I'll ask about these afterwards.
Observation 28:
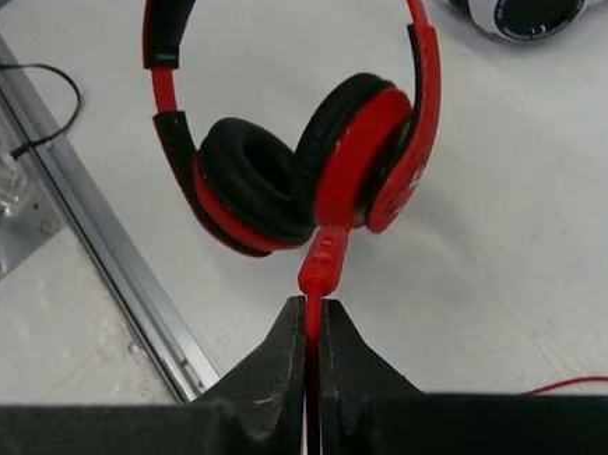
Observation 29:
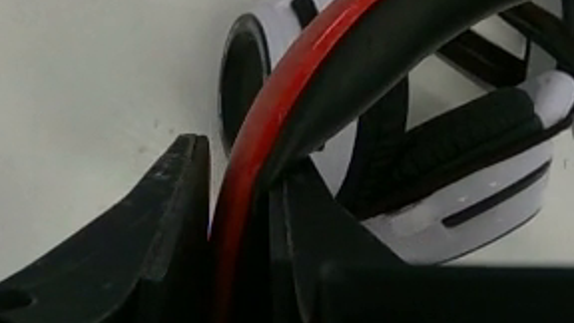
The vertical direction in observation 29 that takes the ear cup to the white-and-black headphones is down.
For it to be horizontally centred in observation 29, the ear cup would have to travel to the left.
